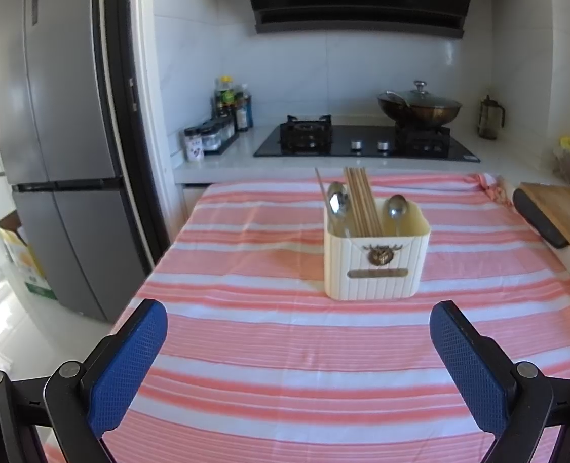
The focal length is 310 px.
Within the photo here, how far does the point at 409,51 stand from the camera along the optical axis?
113.8cm

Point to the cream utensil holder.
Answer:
(375,261)

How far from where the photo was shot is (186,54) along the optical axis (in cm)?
96.1

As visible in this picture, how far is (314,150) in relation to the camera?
1014 mm

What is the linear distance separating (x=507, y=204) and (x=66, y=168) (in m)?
1.491

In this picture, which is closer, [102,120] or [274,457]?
[274,457]

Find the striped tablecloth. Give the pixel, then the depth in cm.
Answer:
(250, 385), 38.1 cm

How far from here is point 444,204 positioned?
756 mm

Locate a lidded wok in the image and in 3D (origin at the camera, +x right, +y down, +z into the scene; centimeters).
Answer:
(418, 109), at (43.8, -39.8, 90.3)

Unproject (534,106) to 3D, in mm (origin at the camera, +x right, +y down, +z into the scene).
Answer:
(909, -443, 804)

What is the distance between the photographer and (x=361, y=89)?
1.272 metres

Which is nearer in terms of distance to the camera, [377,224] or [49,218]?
[377,224]

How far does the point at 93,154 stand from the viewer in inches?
35.79

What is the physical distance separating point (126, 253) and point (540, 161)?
1583 millimetres

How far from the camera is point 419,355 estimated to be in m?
0.392

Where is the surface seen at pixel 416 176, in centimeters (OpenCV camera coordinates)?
(37.0, -15.2, 81.7)

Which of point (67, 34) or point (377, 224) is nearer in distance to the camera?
point (377, 224)

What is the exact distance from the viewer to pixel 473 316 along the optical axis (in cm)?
43.3

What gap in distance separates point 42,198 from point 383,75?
5.327 feet

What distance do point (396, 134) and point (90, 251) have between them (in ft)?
4.467
